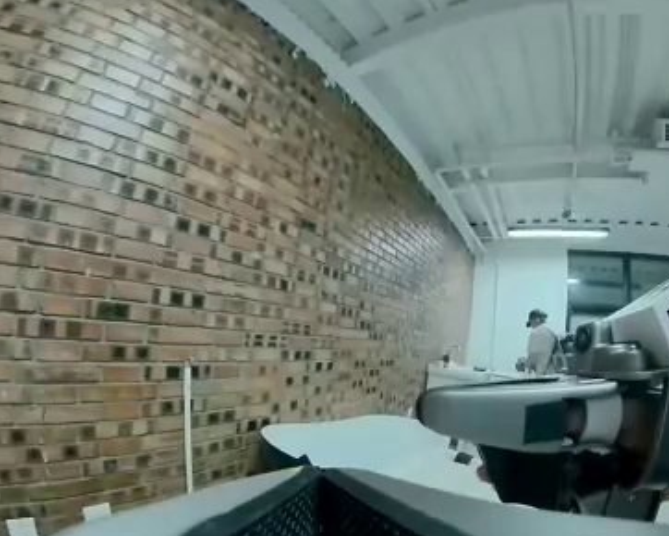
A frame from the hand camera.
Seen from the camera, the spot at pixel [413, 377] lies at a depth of 223.0 centimeters.
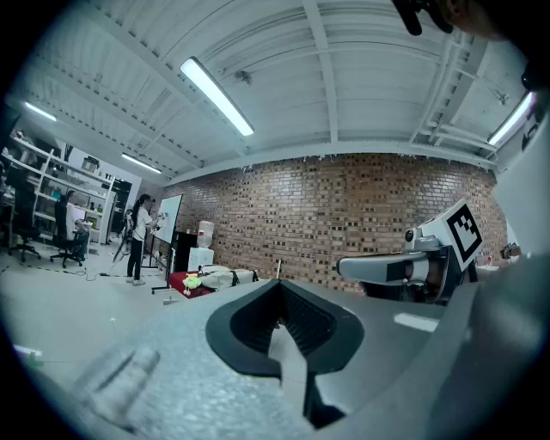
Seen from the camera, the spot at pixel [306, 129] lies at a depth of 183.0 centimeters.
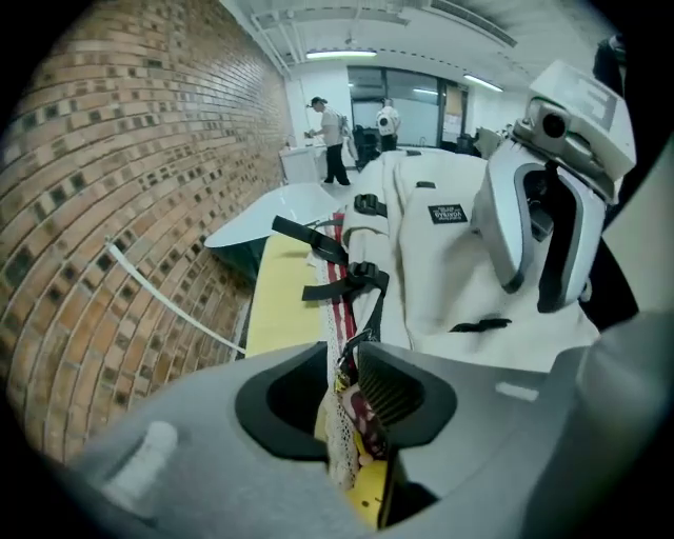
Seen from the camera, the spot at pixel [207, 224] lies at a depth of 67.5 centimeters.
